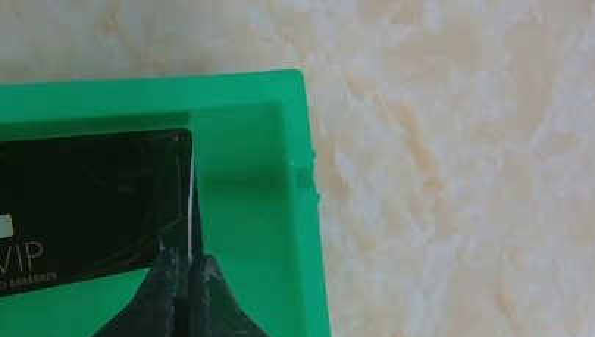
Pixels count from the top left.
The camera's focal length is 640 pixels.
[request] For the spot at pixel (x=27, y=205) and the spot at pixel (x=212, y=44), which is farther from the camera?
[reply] the spot at pixel (x=212, y=44)
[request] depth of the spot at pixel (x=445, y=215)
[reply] 0.340 m
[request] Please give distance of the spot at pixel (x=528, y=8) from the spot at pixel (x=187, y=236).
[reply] 0.236 m
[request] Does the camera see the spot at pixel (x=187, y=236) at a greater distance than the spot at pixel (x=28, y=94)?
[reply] yes
